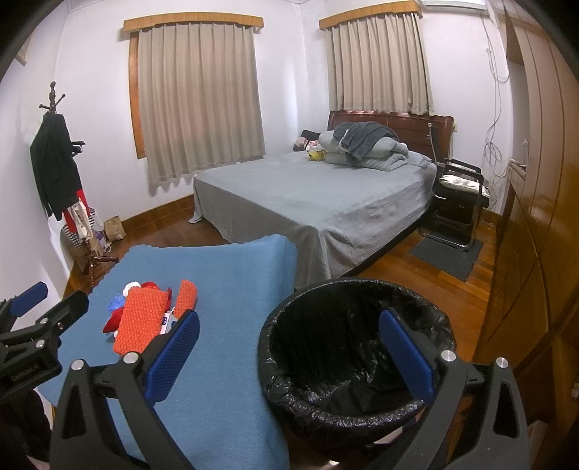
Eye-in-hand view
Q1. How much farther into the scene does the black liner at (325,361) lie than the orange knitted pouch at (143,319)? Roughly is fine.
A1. By about 14 cm.

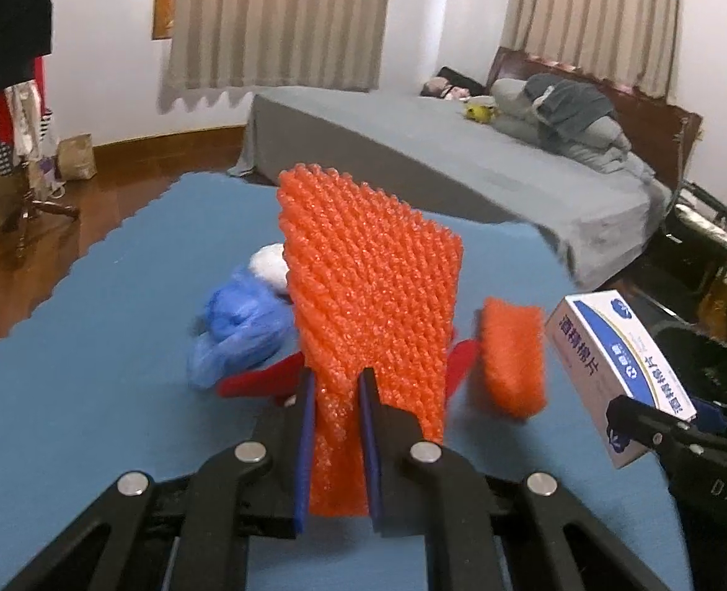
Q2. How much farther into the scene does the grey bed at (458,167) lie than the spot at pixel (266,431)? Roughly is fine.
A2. By about 95 cm.

